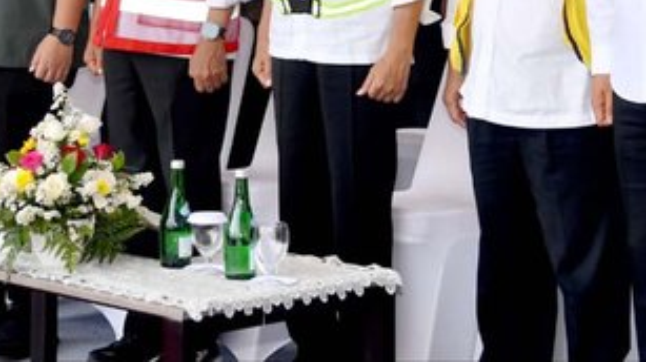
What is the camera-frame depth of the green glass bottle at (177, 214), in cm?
505.7
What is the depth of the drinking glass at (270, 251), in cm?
497.3
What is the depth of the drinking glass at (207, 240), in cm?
507.8
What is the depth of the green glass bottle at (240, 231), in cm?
493.0
